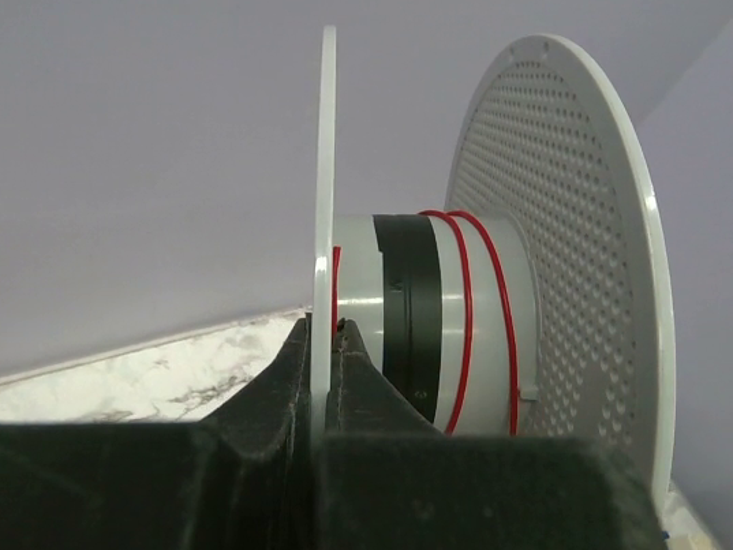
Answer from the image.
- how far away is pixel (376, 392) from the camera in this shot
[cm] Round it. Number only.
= 9
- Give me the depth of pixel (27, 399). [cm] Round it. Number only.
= 55
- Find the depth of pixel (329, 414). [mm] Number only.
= 83
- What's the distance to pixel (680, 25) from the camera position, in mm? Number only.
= 637
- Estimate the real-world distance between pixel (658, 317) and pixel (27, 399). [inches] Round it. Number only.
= 25
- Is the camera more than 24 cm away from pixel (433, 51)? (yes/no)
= Yes
